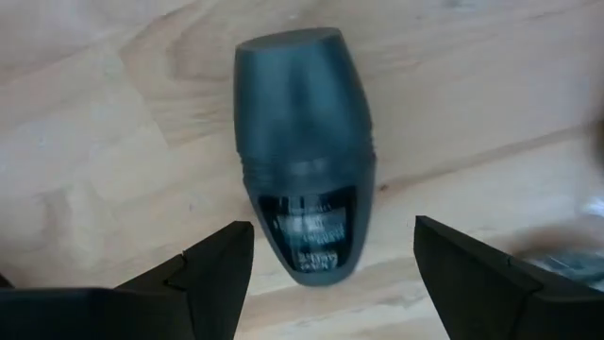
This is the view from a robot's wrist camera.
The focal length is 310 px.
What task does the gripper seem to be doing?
Picking up a dark object

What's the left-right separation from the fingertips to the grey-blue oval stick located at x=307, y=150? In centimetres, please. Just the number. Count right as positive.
-0.9

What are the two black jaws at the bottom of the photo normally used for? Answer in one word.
Gripping

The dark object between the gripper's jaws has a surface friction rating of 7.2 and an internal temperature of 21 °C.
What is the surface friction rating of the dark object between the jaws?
7.2

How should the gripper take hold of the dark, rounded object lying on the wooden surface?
Close the jaws gently on both of its sides around the middle, then lift it straight up.

